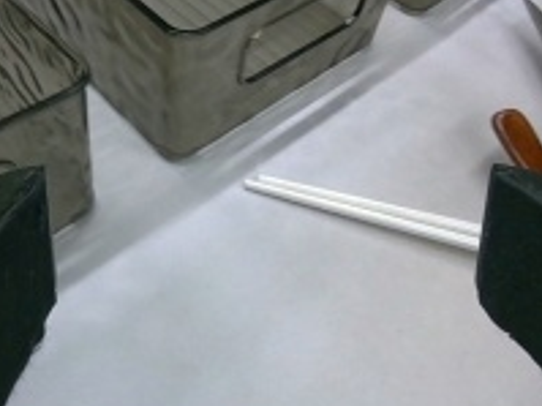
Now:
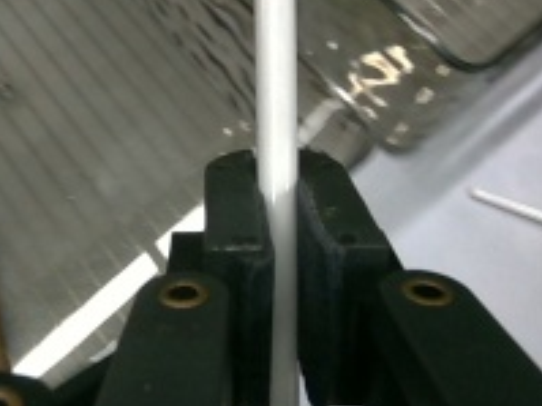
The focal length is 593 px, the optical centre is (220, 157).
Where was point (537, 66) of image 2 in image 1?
[311, 96]
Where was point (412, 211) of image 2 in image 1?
[184, 209]
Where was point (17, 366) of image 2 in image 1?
out of view
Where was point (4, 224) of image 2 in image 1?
out of view
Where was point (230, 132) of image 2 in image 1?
hidden
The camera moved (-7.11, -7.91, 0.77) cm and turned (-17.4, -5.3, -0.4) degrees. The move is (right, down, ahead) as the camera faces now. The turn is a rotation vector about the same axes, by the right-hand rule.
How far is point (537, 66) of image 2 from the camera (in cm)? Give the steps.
In image 1: (311, 96)
Lens distortion: small
With the camera's turn undone = (311, 96) rotated by (17.4, 5.3, 0.4) degrees = (380, -101)
Shift in y = -101 − 66 = -167 px
Pixels from centre = -101 − 157 = -258 px
Depth = (focal length × move down − pixels from centre × move ahead) ÷ shift = (593 × (-7.91) − (-258) × 0.77) ÷ (-167) = (-4690.63 − (-198.66)) ÷ (-167) = -4491.97 ÷ (-167) = 26.9 cm
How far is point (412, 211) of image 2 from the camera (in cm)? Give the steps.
In image 1: (184, 209)
Lens distortion: small
With the camera's turn undone = (184, 209) rotated by (17.4, 5.3, 0.4) degrees = (239, 27)
Shift in y = 27 − 211 = -184 px
Pixels from centre = 27 − 157 = -130 px
Depth = (focal length × move down − pixels from centre × move ahead) ÷ shift = (593 × (-7.91) − (-130) × 0.77) ÷ (-184) = (-4690.63 − (-100.1)) ÷ (-184) = -4590.53 ÷ (-184) = 24.9 cm
